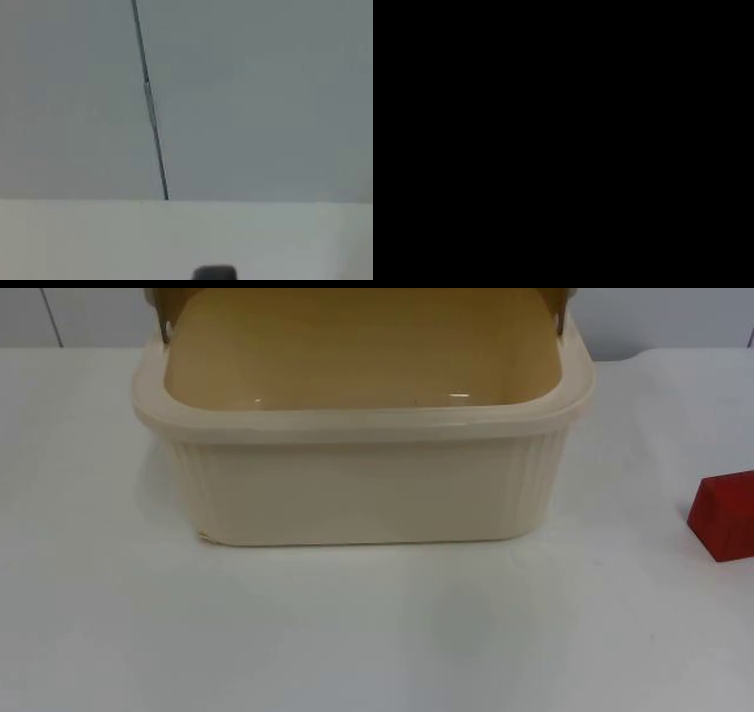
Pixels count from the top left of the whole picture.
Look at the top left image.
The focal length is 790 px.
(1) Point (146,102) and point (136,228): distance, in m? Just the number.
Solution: 0.136
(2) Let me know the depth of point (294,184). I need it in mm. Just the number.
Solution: 686
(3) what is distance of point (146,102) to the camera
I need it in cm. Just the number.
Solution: 62.0
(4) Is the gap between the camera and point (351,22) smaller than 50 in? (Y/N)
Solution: Y
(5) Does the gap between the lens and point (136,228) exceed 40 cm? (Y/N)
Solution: Y
